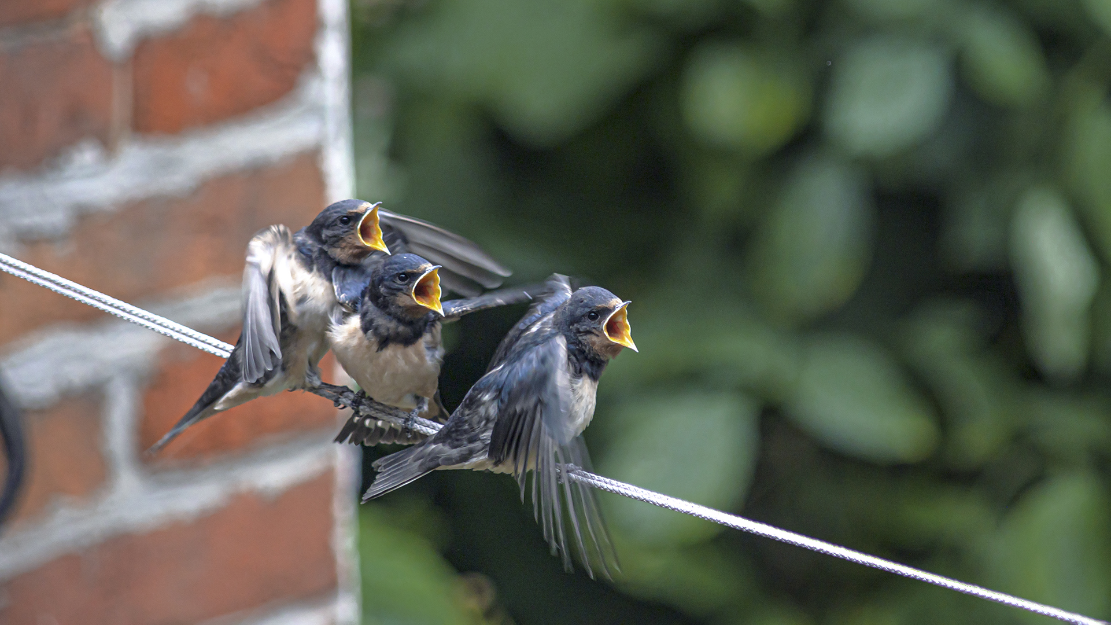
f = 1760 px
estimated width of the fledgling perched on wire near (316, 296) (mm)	58
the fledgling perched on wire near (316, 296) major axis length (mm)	153
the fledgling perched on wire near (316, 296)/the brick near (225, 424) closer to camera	fledgling perched on wire
